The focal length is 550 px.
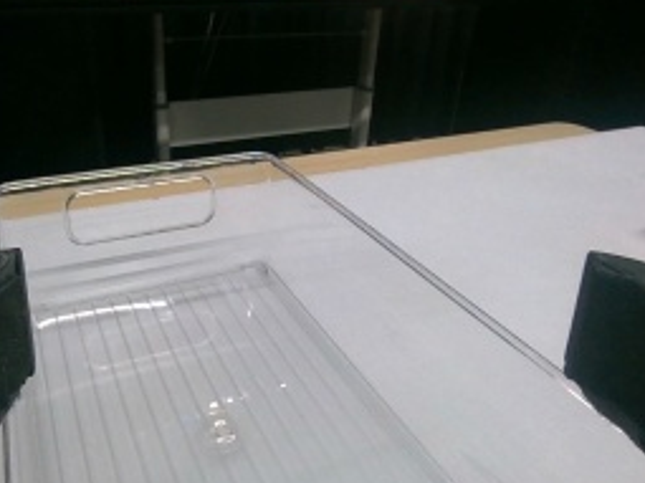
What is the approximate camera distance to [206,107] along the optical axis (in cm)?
175.6

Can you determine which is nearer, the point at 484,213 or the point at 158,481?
the point at 158,481

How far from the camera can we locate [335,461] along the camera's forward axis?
0.777ft

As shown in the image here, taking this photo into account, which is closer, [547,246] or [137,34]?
[547,246]

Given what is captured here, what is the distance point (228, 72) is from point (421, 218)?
1.590 meters

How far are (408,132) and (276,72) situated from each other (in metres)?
0.676

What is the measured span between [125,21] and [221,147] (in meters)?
0.703

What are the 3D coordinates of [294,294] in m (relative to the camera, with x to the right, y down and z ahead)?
(-0.018, 0.033, 0.341)

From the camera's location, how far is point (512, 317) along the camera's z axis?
0.346m

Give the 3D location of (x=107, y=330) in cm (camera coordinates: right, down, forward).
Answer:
(-12.0, 5.0, 29.5)

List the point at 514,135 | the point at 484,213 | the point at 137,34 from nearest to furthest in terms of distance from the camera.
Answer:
the point at 484,213 → the point at 514,135 → the point at 137,34

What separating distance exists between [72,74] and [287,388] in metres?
1.264

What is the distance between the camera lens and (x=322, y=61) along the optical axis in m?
2.021

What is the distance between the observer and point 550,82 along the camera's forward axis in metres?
1.374

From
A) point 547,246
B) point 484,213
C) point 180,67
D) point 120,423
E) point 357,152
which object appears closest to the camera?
point 120,423

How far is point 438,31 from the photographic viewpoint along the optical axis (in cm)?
215.2

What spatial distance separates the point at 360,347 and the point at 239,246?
12.5cm

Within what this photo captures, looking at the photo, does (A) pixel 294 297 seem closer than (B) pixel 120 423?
No

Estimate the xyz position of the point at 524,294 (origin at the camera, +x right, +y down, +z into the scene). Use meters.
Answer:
(0.127, 0.034, 0.369)

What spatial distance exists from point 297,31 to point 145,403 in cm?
183.8

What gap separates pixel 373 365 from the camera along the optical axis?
11.64 inches

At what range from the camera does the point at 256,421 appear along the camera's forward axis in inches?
9.89

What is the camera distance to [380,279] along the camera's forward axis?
36.7 cm
